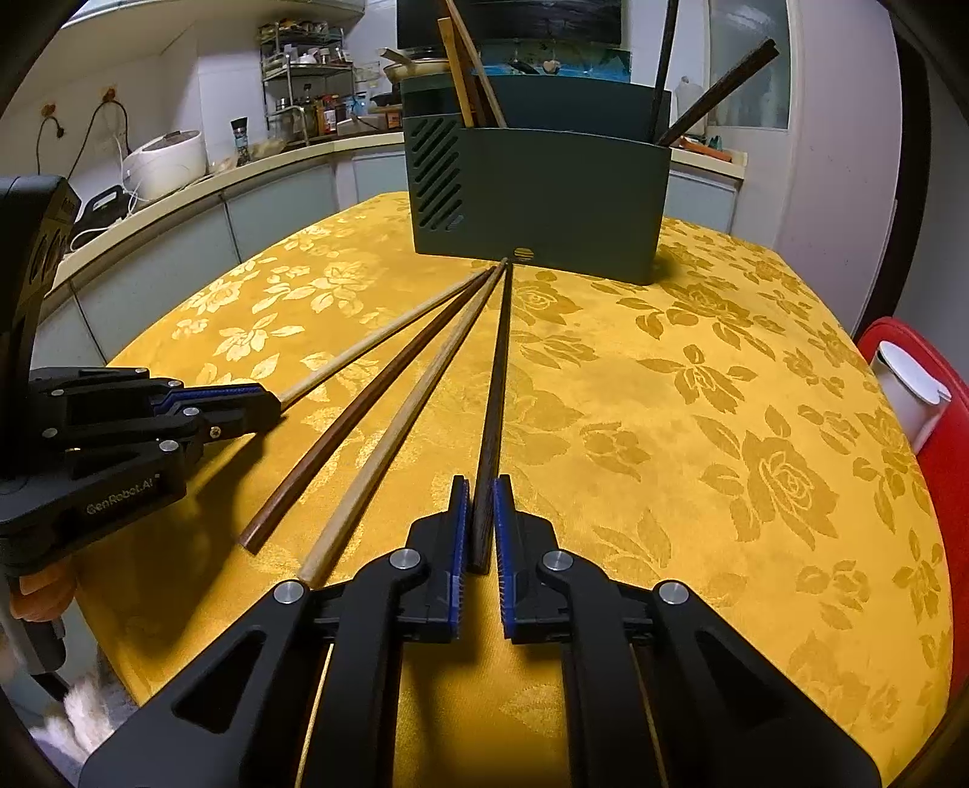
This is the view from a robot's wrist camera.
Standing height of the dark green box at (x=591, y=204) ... 0.11 m
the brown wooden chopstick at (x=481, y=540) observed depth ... 0.11 m
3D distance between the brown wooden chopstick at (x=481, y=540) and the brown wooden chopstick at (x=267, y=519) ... 0.08 m
